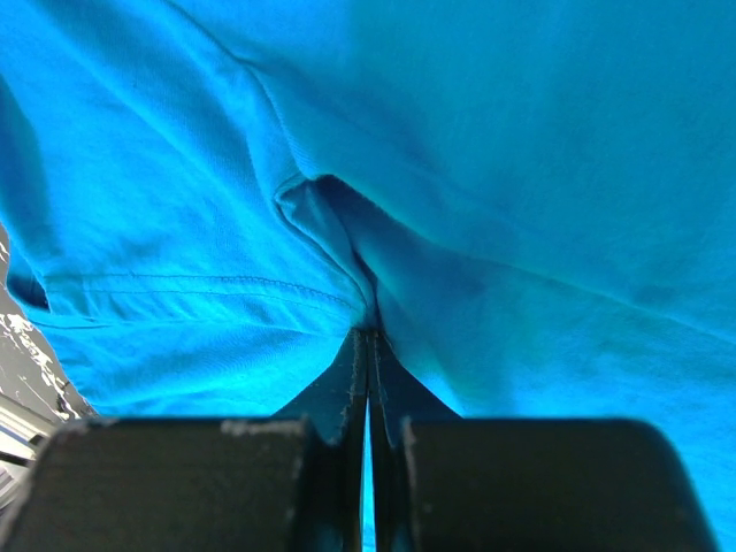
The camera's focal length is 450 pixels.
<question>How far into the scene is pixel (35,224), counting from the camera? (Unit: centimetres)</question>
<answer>17.9</answer>
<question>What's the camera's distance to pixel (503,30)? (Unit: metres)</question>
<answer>0.088</answer>
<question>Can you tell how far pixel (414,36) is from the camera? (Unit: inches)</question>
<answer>3.7</answer>
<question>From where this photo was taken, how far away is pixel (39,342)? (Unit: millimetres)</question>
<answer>296</answer>
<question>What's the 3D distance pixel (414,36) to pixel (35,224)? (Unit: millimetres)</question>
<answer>170</answer>
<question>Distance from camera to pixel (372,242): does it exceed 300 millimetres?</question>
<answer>no</answer>
